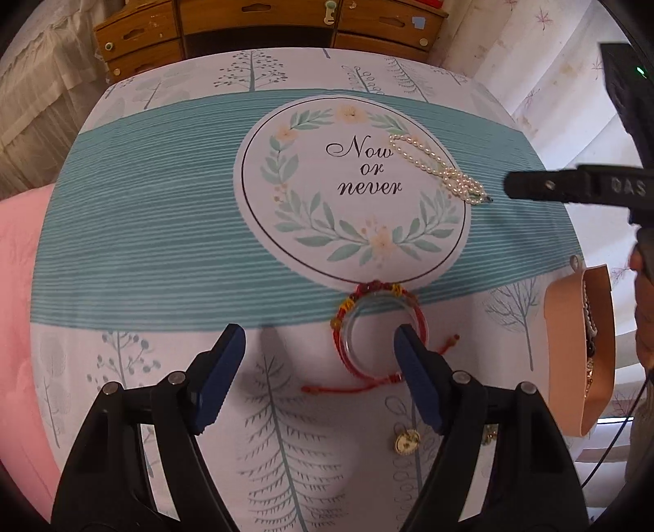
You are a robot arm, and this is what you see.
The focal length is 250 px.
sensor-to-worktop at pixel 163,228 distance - 15.3 centimetres
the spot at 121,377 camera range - 11.3 centimetres
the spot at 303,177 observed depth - 17.9 centimetres
